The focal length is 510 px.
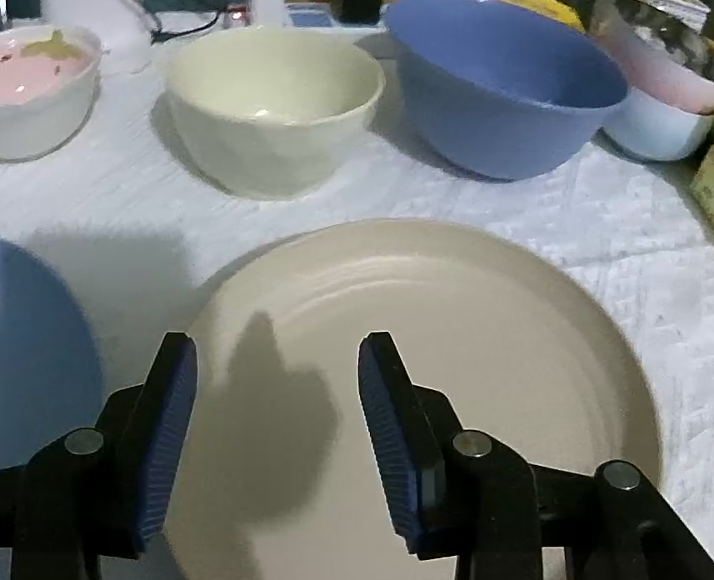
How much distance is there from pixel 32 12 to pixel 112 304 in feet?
1.197

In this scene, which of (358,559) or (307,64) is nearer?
(358,559)

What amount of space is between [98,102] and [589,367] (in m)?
0.350

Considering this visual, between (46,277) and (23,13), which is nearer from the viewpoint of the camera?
(46,277)

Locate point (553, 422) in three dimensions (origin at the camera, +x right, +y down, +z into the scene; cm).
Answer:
(8.4, 5.8, 20.3)

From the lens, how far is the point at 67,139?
0.943ft

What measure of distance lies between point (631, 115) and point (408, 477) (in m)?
0.352

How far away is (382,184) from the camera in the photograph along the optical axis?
1.006 feet

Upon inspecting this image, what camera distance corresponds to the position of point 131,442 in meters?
0.078

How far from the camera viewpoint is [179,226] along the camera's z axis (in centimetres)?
25.9

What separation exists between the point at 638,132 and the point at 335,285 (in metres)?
0.272

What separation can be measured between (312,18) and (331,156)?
0.218m

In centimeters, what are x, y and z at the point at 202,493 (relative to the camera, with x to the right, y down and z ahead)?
(-5.3, 7.6, 17.1)

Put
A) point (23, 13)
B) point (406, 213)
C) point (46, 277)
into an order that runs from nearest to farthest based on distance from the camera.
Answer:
point (46, 277) → point (406, 213) → point (23, 13)

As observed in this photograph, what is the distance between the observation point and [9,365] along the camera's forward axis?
0.597ft

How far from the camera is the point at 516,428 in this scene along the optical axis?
203 millimetres

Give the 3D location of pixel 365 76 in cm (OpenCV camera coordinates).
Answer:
(0.7, -12.3, 28.0)

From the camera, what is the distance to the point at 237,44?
0.929 ft

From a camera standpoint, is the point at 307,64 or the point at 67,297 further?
the point at 307,64

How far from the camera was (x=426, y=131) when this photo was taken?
304mm

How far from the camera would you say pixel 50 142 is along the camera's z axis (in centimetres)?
26.4

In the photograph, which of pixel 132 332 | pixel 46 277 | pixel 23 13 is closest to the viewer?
pixel 46 277

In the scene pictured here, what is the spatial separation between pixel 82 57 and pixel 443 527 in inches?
13.59
